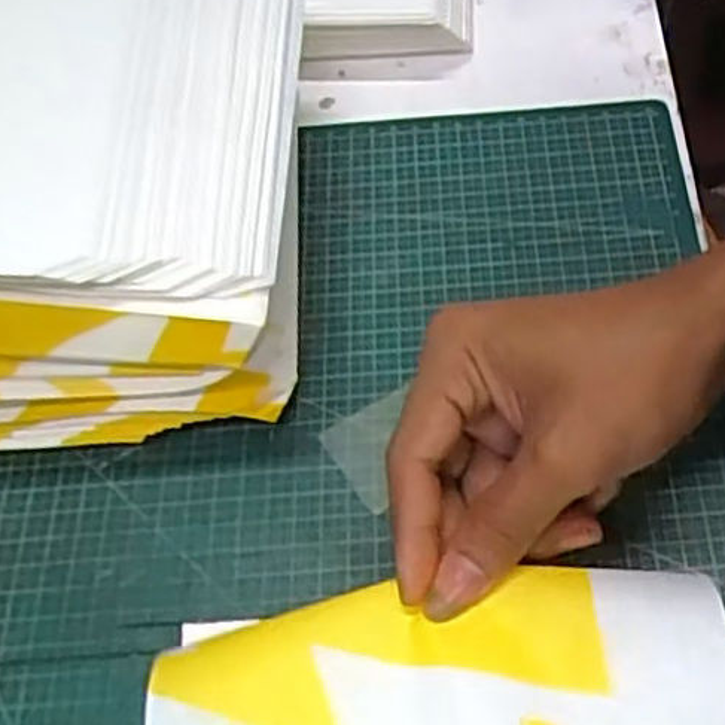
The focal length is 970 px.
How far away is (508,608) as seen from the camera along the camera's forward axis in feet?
0.979

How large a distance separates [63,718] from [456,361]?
0.597 feet

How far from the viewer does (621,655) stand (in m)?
0.282

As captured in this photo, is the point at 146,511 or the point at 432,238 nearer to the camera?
the point at 146,511

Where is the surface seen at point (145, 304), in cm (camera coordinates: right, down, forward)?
(-6.8, -1.8, 32.2)

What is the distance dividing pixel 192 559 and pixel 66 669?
0.179 feet

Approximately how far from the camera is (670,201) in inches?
16.37

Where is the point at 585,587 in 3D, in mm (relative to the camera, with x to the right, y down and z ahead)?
(70, 71, 296)

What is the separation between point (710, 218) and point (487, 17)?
2.884 ft

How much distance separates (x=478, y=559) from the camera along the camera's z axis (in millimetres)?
296

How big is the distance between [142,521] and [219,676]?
94 millimetres

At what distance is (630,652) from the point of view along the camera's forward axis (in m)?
0.282

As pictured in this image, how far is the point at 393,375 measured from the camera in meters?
0.388

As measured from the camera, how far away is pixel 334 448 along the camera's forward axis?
374 millimetres

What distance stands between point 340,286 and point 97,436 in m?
0.115

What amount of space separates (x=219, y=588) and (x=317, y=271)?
14.1 cm

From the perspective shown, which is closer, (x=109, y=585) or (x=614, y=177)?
(x=109, y=585)

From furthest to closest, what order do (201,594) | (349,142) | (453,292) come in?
(349,142) > (453,292) > (201,594)

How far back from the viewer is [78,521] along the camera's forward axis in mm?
379

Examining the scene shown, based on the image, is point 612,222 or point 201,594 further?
point 612,222

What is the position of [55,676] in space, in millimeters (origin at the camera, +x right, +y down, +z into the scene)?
(-104, 108, 350)

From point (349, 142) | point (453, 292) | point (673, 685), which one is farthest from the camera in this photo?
point (349, 142)

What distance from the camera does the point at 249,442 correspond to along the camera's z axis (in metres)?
0.382
